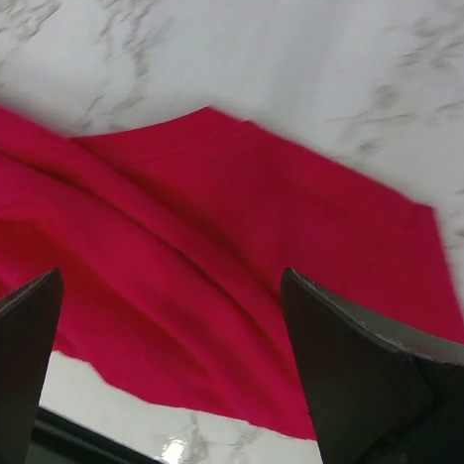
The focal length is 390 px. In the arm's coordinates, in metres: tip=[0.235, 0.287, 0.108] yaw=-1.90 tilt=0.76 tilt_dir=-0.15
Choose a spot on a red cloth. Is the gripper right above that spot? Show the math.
Red cloth: pixel (172, 225)
Going straight down, the gripper lands at: (195, 246)
Error right in the image ≈ -0.014 m
Error up in the image ≈ 0.012 m
Image right, in the arm's axes = (cos(yaw), sin(yaw)) = (cos(-1.90), sin(-1.90)) = (-0.323, -0.946)
Image up, in the arm's axes = (-sin(yaw), cos(yaw)) = (0.946, -0.323)
Move = error right * image right + error up * image up = -0.014 * (-0.323, -0.946) + 0.012 * (0.946, -0.323) = (0.016, 0.009) m
New position = tip + move = (0.235, 0.287) + (0.016, 0.009) = (0.251, 0.296) m
Distance to move = sqrt(0.016^2 + 0.009^2) = 0.018 m
Lined up (within 0.02 m)? 0.018 < 0.02, so yes
